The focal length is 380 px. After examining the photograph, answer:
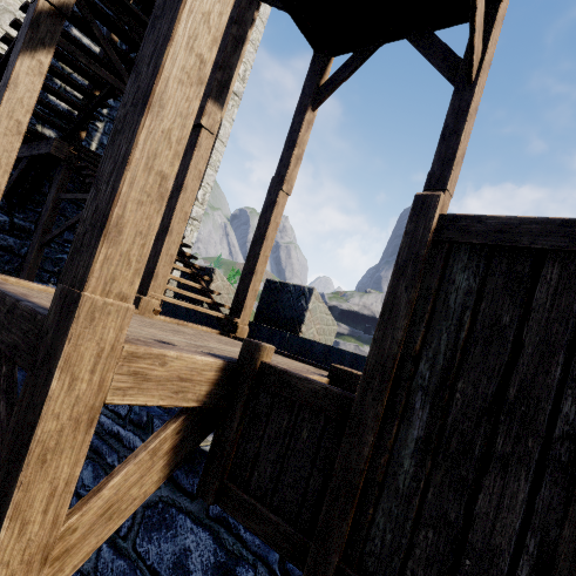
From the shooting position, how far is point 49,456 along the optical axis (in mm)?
1748

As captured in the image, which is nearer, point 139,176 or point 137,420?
point 139,176

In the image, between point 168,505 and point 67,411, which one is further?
point 168,505

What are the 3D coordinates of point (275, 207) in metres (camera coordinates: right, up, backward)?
(-0.22, 1.43, -6.92)

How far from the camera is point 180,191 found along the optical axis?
5479 mm

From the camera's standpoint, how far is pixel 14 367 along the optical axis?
2.44m

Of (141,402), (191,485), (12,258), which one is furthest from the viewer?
(12,258)

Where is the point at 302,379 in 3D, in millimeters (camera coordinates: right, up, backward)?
(89, -578, -2300)

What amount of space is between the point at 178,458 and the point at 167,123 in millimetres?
1989

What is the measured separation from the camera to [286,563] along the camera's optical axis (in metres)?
2.08

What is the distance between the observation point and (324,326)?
303 inches

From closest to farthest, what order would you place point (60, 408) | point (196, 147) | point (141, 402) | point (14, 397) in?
point (60, 408) < point (141, 402) < point (14, 397) < point (196, 147)

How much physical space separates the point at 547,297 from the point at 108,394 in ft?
7.12

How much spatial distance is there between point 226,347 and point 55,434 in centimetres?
243

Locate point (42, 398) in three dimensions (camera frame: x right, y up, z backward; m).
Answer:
(-1.13, -0.52, -1.74)

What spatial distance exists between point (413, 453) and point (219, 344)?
2.90 meters

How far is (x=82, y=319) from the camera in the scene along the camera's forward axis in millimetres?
1782

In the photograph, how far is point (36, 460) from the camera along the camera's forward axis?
1709 mm

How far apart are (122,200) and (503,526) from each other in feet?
7.44

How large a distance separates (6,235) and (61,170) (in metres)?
2.72

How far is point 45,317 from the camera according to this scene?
2.09 metres

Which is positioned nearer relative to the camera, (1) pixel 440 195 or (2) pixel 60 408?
(2) pixel 60 408

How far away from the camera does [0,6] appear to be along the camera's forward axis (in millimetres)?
9421
